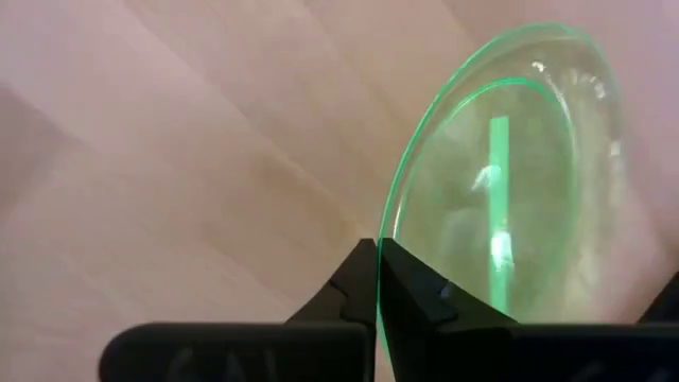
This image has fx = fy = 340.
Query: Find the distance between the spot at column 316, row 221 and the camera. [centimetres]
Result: 14.4 centimetres
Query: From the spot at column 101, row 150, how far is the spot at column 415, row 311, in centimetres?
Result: 11.7 centimetres
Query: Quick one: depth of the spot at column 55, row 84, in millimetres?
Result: 111 millimetres
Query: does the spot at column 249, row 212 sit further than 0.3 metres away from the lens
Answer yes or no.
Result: no
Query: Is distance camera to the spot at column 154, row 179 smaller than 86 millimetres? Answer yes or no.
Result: no
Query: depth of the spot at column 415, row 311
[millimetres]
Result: 67 millimetres
